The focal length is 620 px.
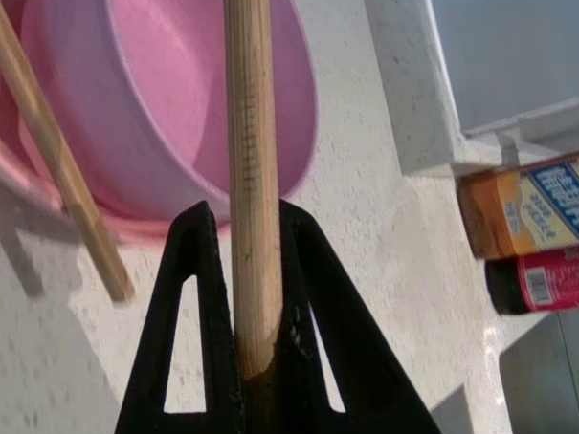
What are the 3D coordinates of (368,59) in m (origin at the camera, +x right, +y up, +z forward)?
(0.054, 0.111, 0.468)

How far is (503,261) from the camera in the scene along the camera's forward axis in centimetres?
57.9

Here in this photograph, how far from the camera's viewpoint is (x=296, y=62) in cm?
24.7

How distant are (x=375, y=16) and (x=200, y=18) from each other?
257 millimetres

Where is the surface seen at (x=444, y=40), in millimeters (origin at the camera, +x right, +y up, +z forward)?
(105, 123, 469)

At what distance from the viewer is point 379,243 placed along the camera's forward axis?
1.347ft

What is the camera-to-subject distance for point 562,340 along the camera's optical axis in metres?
0.902

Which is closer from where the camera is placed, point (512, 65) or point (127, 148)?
point (127, 148)

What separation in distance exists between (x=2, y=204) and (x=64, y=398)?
6.2cm

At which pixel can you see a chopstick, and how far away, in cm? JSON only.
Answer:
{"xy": [30, 102], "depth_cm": 16.0}

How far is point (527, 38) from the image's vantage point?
17.36 inches

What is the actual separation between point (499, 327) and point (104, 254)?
1.591ft

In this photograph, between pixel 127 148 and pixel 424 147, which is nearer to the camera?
pixel 127 148

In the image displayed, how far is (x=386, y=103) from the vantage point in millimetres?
475

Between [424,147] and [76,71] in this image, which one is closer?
[76,71]

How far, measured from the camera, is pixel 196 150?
252mm

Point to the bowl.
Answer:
(184, 74)

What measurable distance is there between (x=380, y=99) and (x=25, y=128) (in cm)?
33.4

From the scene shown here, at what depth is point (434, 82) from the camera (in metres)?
0.462
